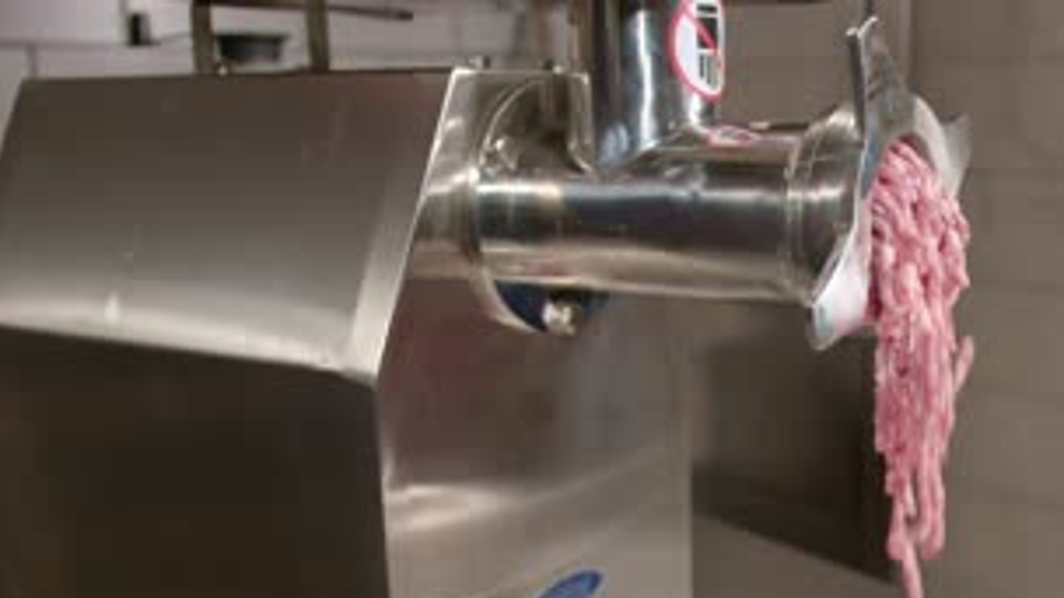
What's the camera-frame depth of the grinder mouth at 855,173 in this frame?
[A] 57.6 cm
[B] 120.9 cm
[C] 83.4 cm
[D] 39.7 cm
C
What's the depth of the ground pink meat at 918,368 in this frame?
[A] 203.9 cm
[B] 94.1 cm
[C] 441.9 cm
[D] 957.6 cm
B
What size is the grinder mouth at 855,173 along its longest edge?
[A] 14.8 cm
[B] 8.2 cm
A
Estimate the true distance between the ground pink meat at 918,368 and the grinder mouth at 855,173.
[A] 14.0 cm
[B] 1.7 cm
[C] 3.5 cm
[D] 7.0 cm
A
